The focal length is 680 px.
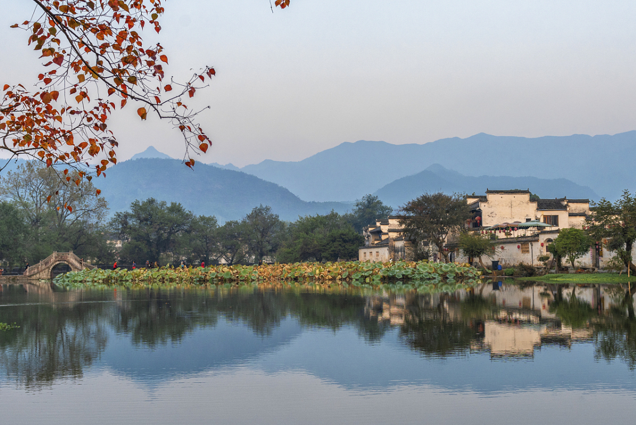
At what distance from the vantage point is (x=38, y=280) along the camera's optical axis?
6554 centimetres

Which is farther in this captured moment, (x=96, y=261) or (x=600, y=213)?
(x=96, y=261)

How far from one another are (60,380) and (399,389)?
5.61 meters

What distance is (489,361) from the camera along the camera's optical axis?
12601 millimetres

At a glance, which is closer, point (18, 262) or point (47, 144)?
point (47, 144)

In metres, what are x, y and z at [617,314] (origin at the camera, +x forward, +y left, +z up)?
(20.71, -9.12, -3.12)

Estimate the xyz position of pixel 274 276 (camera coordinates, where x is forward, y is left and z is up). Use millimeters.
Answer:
(56095, 3621, -5314)

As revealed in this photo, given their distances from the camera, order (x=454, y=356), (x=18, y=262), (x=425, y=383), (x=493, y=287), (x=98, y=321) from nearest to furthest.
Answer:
(x=425, y=383) → (x=454, y=356) → (x=98, y=321) → (x=493, y=287) → (x=18, y=262)

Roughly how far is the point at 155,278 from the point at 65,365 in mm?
44708

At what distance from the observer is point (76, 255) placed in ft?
239

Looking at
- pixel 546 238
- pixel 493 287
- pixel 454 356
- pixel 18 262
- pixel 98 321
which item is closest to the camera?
pixel 454 356

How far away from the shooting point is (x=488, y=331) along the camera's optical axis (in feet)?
56.3

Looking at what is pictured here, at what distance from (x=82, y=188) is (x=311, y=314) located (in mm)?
53367

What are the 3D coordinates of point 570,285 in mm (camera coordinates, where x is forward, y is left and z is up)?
(39997, -14854, -4275)

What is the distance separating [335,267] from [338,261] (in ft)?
40.4

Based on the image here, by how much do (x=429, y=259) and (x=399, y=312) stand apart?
43.1 metres

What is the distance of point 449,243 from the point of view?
207 feet

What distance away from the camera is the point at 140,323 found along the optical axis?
2065cm

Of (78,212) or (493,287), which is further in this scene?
(78,212)

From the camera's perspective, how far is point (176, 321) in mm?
21033

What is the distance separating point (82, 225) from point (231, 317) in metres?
58.6

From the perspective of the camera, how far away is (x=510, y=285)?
136ft

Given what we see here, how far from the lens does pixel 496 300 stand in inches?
1114
